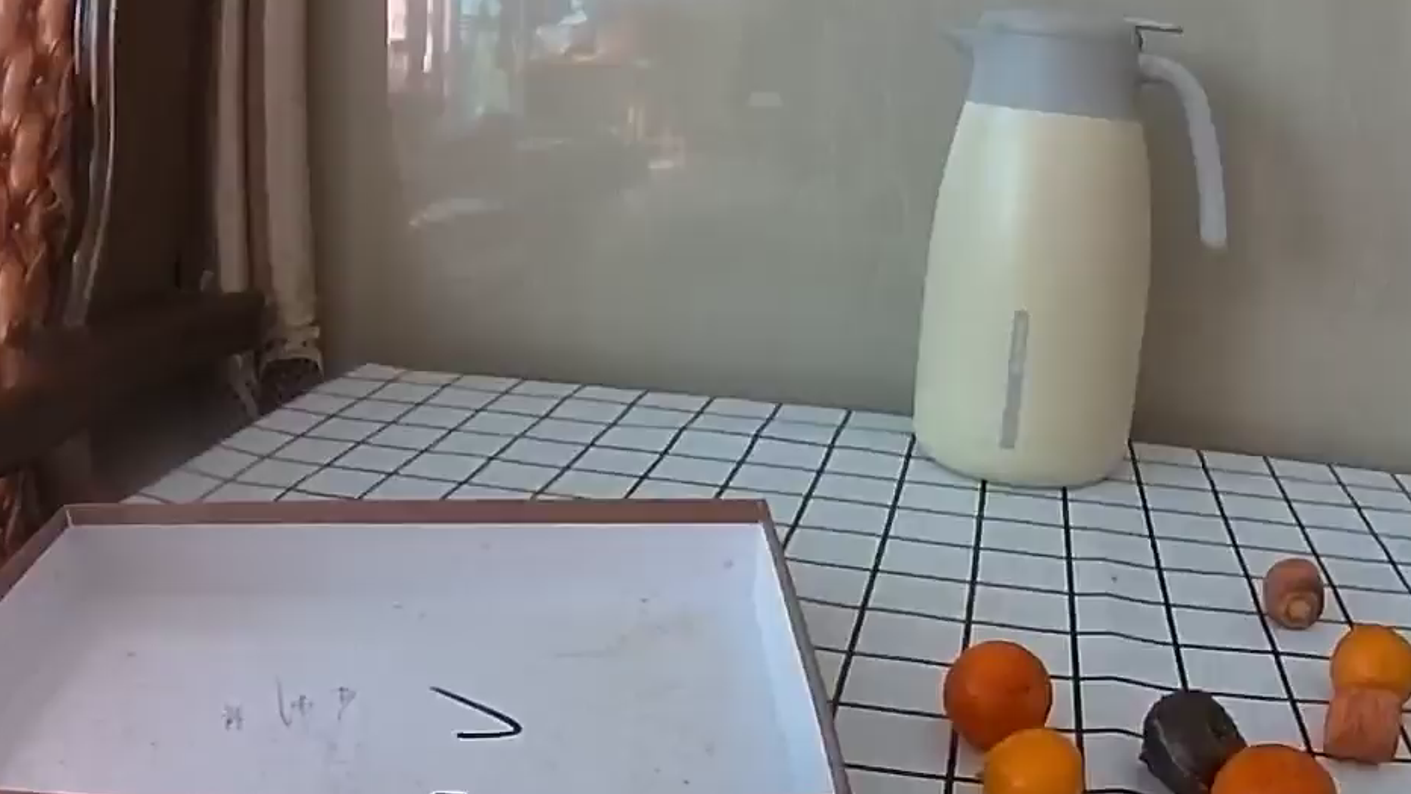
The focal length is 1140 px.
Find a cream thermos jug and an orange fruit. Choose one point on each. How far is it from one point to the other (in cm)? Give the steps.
Cream thermos jug: at (1034, 296), depth ≈ 61.0 cm
Orange fruit: at (1001, 693), depth ≈ 39.7 cm
Gap across the image ≈ 19.2 cm
Depth gap = 61.0 - 39.7 = 21.3 cm
Distance = sqrt(gap across the image^2 + depth gap^2) = sqrt(19.2^2 + 21.3^2) = 28.7 cm
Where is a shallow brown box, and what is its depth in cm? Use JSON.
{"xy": [177, 693], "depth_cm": 38.6}
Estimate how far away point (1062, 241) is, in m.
0.600
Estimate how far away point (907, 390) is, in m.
0.786
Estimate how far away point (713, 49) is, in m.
0.719
